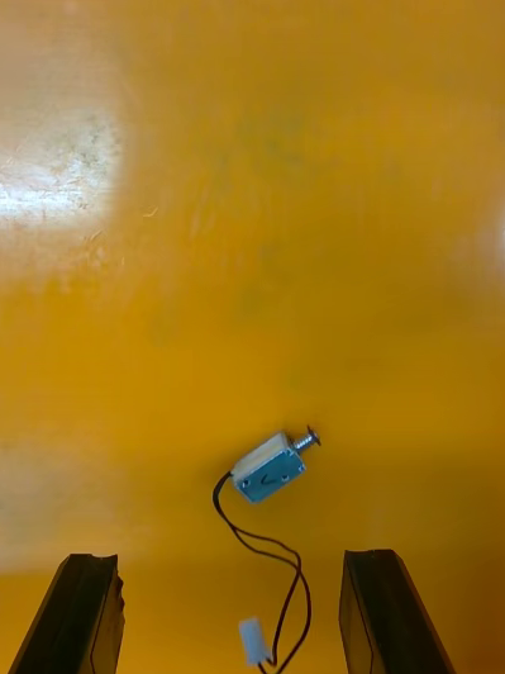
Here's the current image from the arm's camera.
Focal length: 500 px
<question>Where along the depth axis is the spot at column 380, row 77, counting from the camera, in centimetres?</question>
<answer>Close to 13 centimetres.</answer>
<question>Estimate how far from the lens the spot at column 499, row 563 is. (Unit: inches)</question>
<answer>7 inches, roughly.</answer>
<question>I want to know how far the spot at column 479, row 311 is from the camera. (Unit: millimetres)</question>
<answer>Looks like 153 millimetres.</answer>
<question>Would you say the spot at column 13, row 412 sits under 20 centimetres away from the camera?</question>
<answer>Yes.</answer>
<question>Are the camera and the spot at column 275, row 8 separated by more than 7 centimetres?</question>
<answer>Yes.</answer>
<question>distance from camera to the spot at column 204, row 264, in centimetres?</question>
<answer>The camera is 14 centimetres from the spot at column 204, row 264.</answer>
